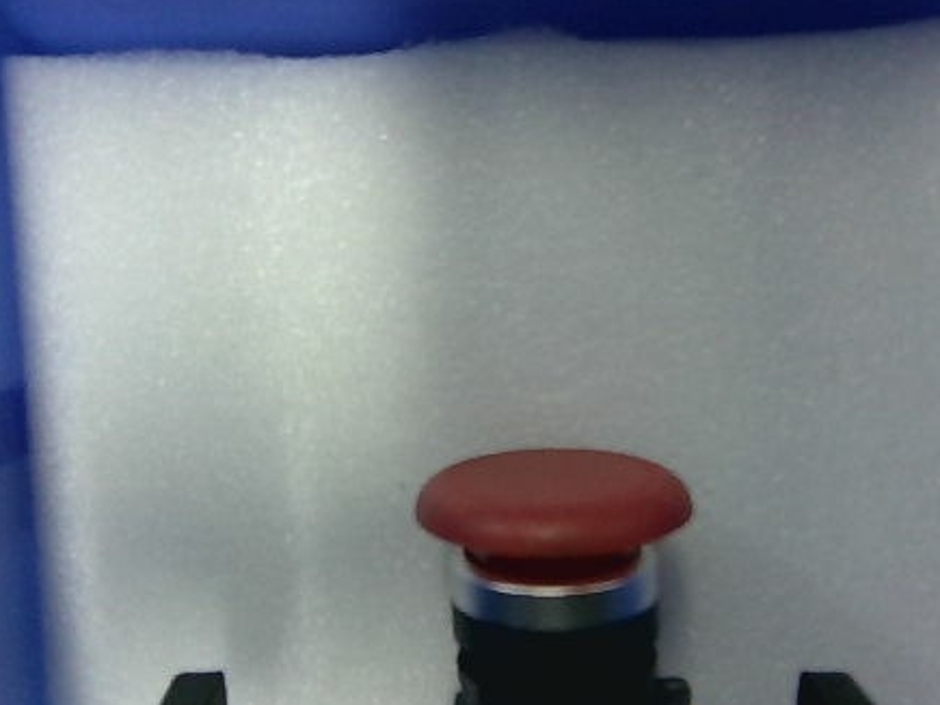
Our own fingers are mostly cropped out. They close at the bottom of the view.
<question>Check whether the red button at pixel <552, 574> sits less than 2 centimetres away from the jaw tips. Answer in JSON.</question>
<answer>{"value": false}</answer>
